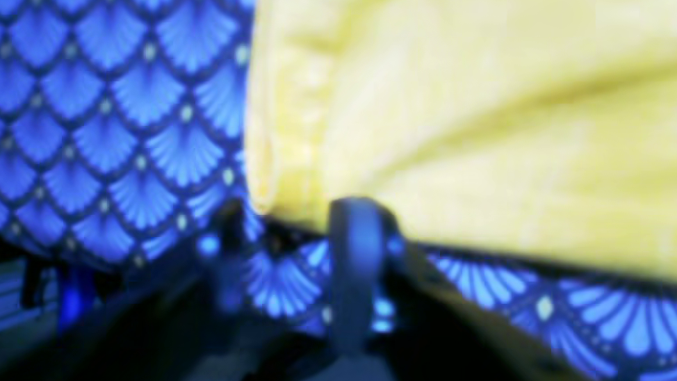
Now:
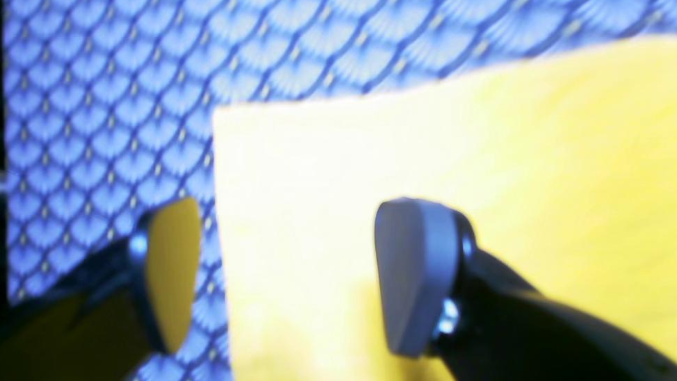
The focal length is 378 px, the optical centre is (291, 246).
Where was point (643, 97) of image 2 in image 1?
out of view
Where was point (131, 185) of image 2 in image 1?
out of view
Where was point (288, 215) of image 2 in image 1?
out of view
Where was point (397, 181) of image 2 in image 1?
out of view
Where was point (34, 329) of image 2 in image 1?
on the gripper
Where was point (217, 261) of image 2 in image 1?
out of view
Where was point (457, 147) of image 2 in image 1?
out of view
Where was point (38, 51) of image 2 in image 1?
out of view
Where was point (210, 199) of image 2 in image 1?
out of view
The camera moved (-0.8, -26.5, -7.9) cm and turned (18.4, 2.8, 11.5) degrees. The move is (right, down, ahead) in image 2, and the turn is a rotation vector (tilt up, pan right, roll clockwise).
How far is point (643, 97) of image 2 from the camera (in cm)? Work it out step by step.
Match in image 1: out of view, so can't triangulate
Depth ~ 16.7 cm
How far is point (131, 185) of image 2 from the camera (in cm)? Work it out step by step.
Match in image 1: out of view, so can't triangulate
Depth ~ 25.4 cm
